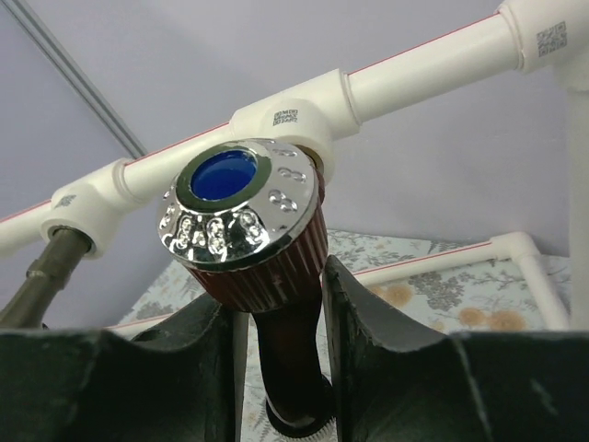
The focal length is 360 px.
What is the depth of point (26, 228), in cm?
24.7
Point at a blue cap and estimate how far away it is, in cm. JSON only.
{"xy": [225, 174], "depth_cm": 9.2}
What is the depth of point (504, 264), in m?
0.496
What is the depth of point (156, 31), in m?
0.570
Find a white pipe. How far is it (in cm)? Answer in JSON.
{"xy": [477, 51], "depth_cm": 15.1}
